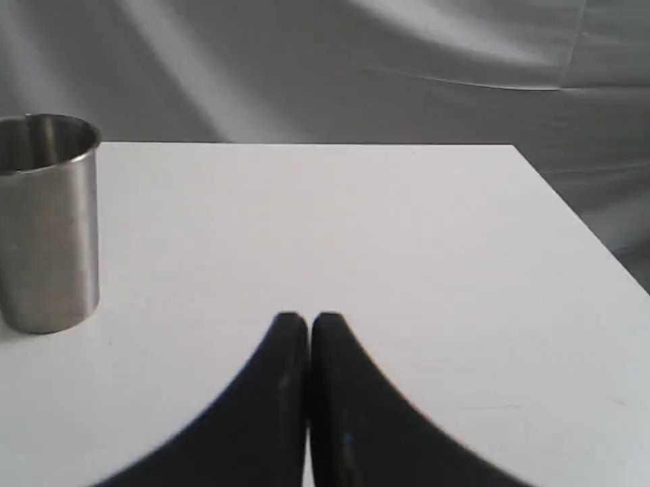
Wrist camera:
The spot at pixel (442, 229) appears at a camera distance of 54 centimeters.
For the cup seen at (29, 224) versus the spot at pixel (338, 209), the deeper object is the spot at pixel (338, 209).
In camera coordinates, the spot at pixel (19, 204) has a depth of 32 centimeters.
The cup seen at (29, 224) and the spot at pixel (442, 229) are 34 centimeters apart.
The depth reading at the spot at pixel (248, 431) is 8 centimeters.
